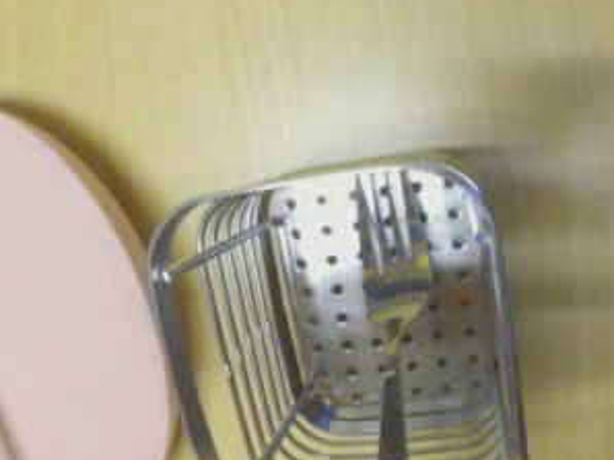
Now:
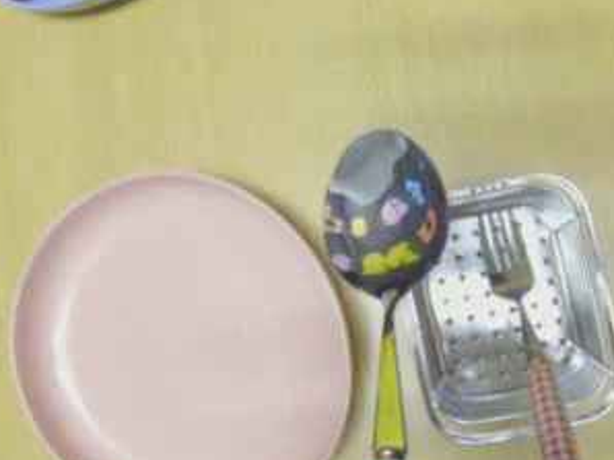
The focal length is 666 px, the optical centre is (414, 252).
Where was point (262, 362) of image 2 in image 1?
[78, 351]
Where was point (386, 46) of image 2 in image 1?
out of view
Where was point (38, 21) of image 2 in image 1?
out of view
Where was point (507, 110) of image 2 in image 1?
[418, 7]
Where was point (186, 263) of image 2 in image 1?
out of view
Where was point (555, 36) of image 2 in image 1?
out of view
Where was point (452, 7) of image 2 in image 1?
out of view
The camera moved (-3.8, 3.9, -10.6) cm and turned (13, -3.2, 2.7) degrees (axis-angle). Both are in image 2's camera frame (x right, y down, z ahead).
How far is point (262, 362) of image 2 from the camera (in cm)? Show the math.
In image 1: (78, 351)
Lens distortion: too large to triangulate
Depth by eye ≈ 33.3 cm
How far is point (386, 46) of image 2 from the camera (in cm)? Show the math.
In image 1: out of view, so can't triangulate
Depth by eye ≈ 34.8 cm
